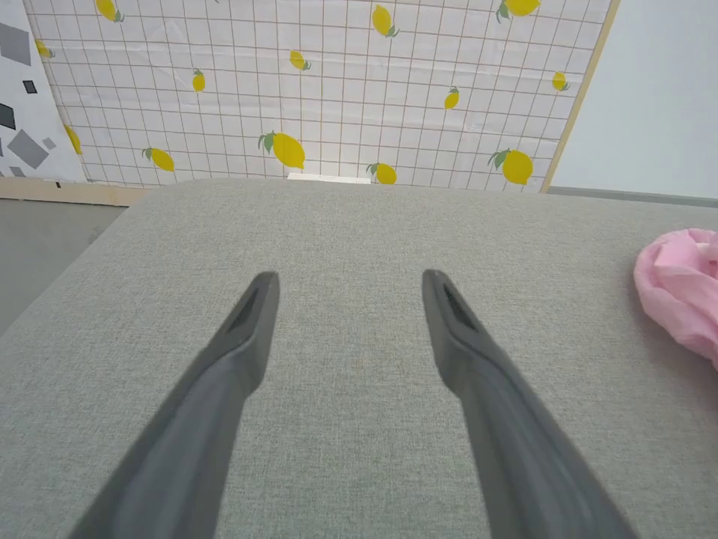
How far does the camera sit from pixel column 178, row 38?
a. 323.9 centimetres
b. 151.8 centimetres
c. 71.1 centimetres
c
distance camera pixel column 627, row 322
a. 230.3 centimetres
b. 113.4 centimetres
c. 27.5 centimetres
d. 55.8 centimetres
c
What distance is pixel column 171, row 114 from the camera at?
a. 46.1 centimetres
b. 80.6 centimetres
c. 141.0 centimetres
b
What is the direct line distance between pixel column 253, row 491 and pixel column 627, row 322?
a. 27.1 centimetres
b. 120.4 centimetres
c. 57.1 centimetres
a
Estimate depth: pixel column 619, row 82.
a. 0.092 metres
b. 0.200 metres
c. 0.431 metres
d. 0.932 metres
d
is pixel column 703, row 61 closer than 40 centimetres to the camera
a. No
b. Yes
a
